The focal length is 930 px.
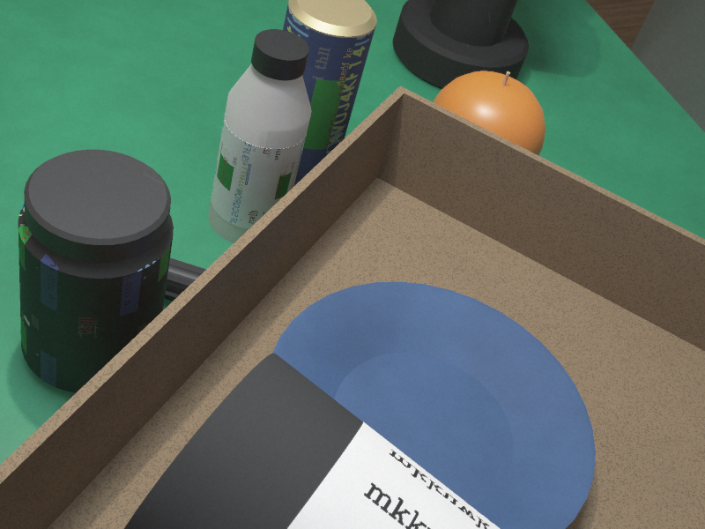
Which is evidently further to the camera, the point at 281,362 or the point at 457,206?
the point at 457,206

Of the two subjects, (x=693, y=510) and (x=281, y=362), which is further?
(x=693, y=510)

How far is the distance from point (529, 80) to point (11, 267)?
469mm

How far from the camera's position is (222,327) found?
0.505 meters

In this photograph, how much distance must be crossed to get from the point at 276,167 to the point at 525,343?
17.7 cm

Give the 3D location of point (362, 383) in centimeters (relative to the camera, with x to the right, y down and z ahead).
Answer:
(0.6, 6.5, 51.6)

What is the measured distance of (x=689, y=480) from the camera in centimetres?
52.6

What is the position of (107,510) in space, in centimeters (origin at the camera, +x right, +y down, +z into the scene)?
(-11.4, 11.4, 43.3)

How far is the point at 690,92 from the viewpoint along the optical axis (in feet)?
8.392

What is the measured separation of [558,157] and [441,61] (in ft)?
0.393

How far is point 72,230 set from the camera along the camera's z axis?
15.86 inches

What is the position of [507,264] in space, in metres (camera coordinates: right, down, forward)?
(0.103, 0.000, 0.620)

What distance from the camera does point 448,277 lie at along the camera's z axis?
1.964ft

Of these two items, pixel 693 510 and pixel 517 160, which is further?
pixel 517 160

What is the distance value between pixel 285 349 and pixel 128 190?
0.125 metres

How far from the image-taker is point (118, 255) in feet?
1.349

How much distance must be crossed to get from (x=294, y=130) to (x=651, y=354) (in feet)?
0.876

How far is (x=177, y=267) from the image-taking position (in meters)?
0.524

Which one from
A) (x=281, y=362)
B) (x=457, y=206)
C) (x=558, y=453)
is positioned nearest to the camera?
(x=281, y=362)

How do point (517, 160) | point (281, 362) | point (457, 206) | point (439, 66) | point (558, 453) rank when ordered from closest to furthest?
1. point (281, 362)
2. point (558, 453)
3. point (517, 160)
4. point (457, 206)
5. point (439, 66)

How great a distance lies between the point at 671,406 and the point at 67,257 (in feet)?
1.195

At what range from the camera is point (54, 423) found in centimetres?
37.6

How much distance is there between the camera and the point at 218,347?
51.5cm
